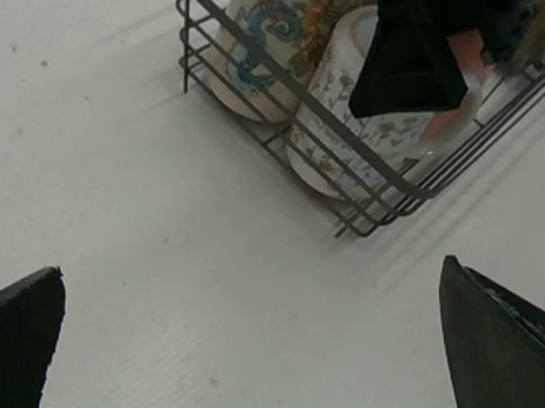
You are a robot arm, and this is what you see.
Input: What's the camera's distance to the spot at <389, 330>?
Output: 462 millimeters
Input: What's the depth to the spot at <322, 368>?
Output: 432 millimeters
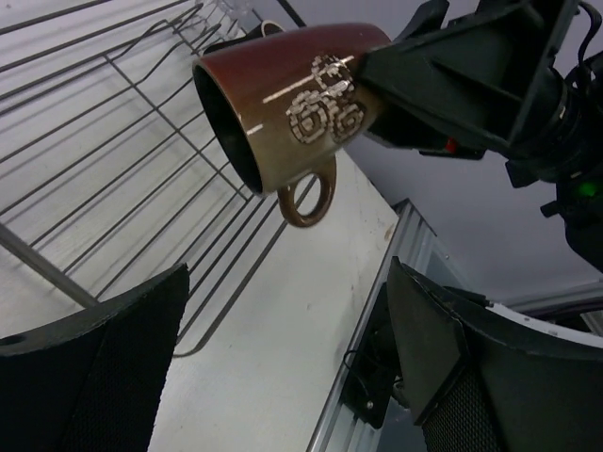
Input: What's the camera's distance to the spot at <252, 374>?
Output: 377 millimeters
Input: What's the depth to the spot at <49, 159>?
Output: 317 millimeters
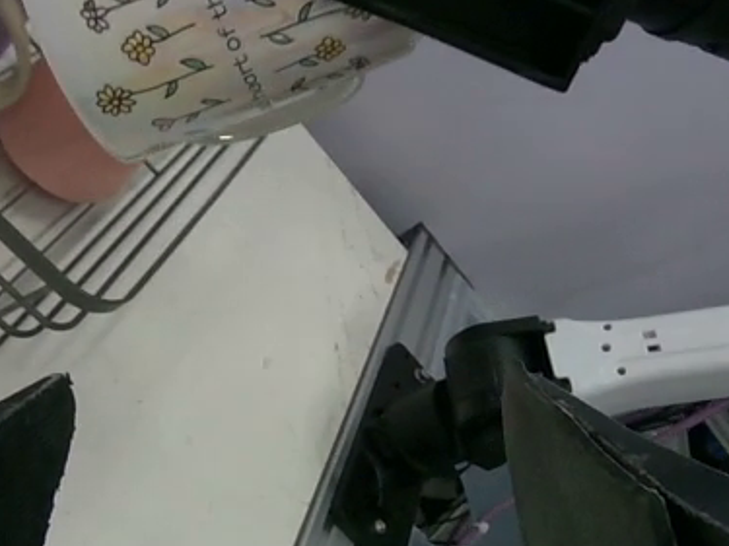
Input: What's the camera's distance to the spot at <189, 298>?
Output: 510 millimeters
Input: What's the depth to the spot at <459, 273>?
Output: 859 millimeters
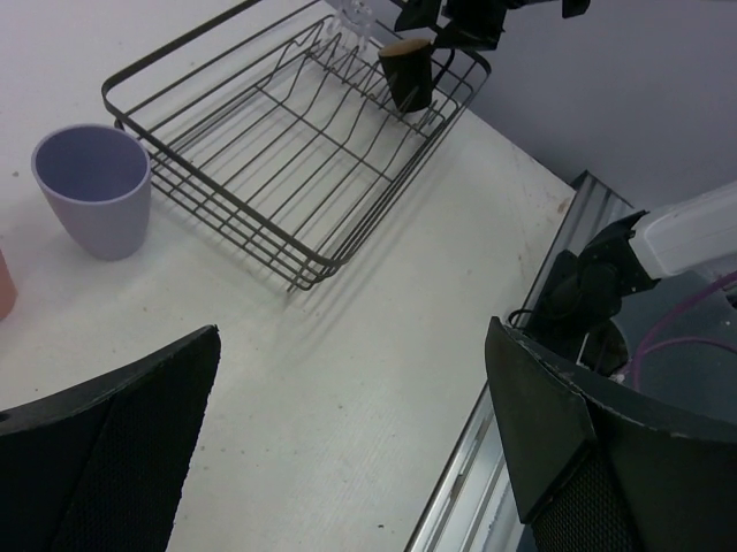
Input: What's the camera's distance to the spot at <250, 83>?
Output: 572 millimeters
Input: What's the depth to the spot at <54, 56>?
Output: 491 millimeters
